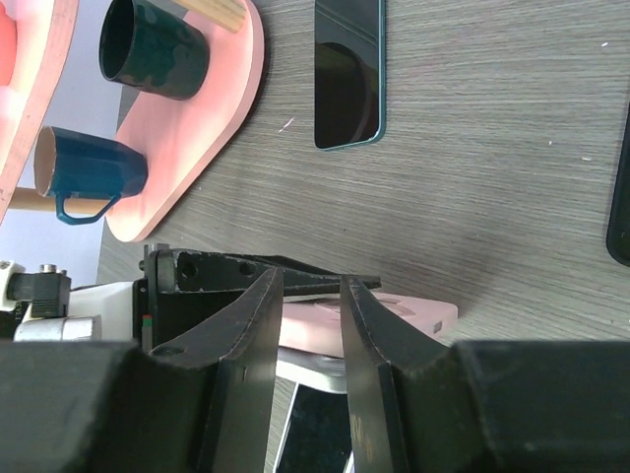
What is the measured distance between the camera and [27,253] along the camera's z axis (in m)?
0.672

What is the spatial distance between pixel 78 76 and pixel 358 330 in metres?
0.711

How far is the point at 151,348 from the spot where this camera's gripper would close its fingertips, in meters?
0.088

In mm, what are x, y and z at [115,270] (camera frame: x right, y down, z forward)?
(-337, 58, 643)

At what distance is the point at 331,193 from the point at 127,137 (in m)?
0.377

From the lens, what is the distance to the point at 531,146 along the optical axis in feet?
0.776

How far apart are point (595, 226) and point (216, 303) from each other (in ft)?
0.702

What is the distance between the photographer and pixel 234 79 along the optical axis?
394 mm

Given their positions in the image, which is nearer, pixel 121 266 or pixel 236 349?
pixel 236 349

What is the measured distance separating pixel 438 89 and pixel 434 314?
0.544 feet

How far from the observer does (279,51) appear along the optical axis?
1.288 ft

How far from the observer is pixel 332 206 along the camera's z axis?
340 millimetres

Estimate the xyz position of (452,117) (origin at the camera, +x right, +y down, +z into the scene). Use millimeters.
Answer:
(96, -83, 270)

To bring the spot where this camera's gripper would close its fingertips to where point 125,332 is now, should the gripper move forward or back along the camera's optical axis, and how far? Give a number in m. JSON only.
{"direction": "forward", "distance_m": 0.032}

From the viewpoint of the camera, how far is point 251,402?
0.273 feet

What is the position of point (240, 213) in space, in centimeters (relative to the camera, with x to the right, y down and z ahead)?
(-8.3, -2.5, 42.5)

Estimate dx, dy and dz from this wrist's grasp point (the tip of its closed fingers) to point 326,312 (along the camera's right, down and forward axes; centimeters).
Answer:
(0.7, 1.8, 3.0)

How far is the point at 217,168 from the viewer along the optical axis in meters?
0.458

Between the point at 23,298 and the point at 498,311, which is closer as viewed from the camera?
the point at 23,298

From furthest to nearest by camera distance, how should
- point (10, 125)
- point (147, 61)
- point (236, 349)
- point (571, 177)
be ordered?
point (147, 61)
point (10, 125)
point (571, 177)
point (236, 349)

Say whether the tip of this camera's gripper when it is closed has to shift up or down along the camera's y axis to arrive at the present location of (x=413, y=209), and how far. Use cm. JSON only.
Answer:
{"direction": "up", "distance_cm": 3.8}

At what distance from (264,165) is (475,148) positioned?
216 mm

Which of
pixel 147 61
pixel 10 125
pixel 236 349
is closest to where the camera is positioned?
pixel 236 349

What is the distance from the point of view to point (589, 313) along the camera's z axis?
0.214 metres

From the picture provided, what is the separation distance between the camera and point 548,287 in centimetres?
22.8

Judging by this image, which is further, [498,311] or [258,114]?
[258,114]

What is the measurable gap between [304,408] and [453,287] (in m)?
0.173
